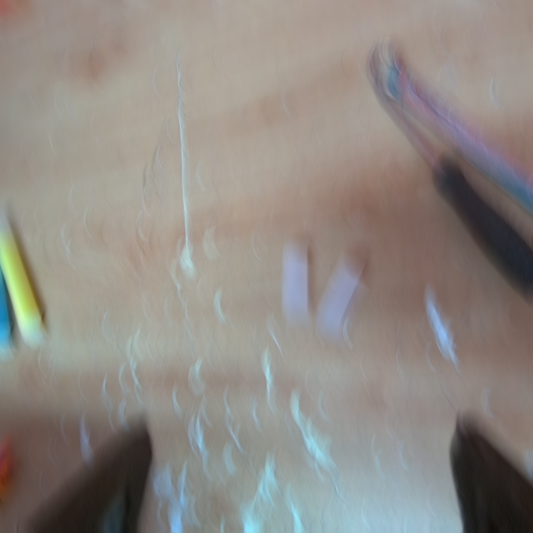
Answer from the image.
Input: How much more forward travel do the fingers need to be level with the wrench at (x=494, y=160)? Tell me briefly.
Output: About 131 millimeters along the axis.
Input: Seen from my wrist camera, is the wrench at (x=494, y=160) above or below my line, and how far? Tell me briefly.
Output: 31 millimeters up in the tool frame.
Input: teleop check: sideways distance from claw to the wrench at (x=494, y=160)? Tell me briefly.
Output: Probably 106 millimeters to the right.
